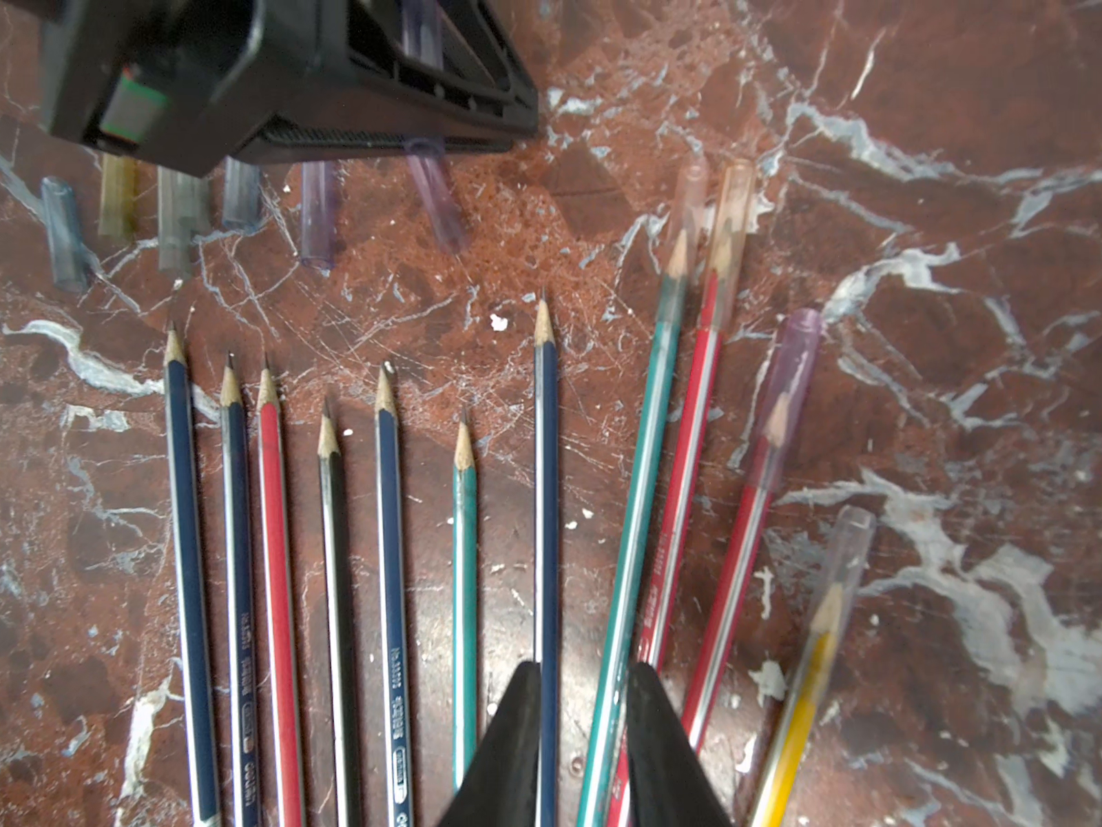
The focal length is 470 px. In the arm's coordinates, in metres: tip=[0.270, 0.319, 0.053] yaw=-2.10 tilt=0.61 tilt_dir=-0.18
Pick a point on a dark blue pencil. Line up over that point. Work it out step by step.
Dark blue pencil: pixel (386, 417)
Spot straight below the gripper: (615, 623)
Offset right in the picture ≈ -0.075 m
Offset up in the picture ≈ 0.056 m
Picture right, in the arm's axes = (cos(yaw), sin(yaw)) = (cos(-2.10), sin(-2.10)) = (-0.505, -0.863)
Picture up, in the arm's axes = (-sin(yaw), cos(yaw)) = (0.863, -0.505)
Move = offset right × picture right + offset up × picture up = -0.075 × (-0.505, -0.863) + 0.056 × (0.863, -0.505) = (0.086, 0.036) m
New position = tip + move = (0.270, 0.319) + (0.086, 0.036) = (0.356, 0.355) m
Distance to move = √(0.086² + 0.036²) = 0.093 m
Already lined up (within 0.02 m)? 0.093 ≥ 0.02, so no
